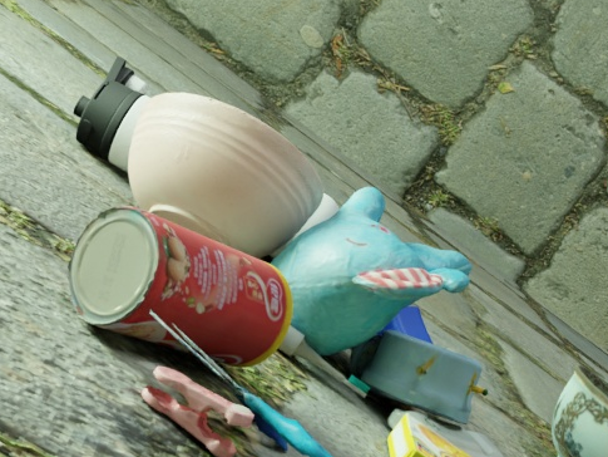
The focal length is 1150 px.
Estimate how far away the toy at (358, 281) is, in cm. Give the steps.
Edge pixels: (299, 336), (460, 253)
Real size across the line of sight ≈ 13.8 cm
Size in pixels = √((460 − 299)² + (336 − 253)²) = 181 px
Distance from the camera = focal length × real size ÷ size in pixels = 1150 × 13.8 ÷ 181 = 87.7 cm
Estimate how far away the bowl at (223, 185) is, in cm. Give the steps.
Edge pixels: (131, 133), (314, 212)
Real size across the line of sight ≈ 14.9 cm
Size in pixels = √((314 − 131)² + (212 − 133)²) = 199 px
Distance from the camera = focal length × real size ÷ size in pixels = 1150 × 14.9 ÷ 199 = 86.1 cm
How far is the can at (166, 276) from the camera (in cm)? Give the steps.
Edge pixels: (71, 254), (290, 320)
Real size across the line of sight ≈ 12.9 cm
Size in pixels = √((290 − 71)² + (320 − 254)²) = 229 px
Distance from the camera = focal length × real size ÷ size in pixels = 1150 × 12.9 ÷ 229 = 64.8 cm
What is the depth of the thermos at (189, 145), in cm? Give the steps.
Edge pixels: (74, 108), (328, 217)
Real size across the line of sight ≈ 23.6 cm
Size in pixels = √((328 − 74)² + (217 − 108)²) = 276 px
Distance from the camera = focal length × real size ÷ size in pixels = 1150 × 23.6 ÷ 276 = 98.3 cm
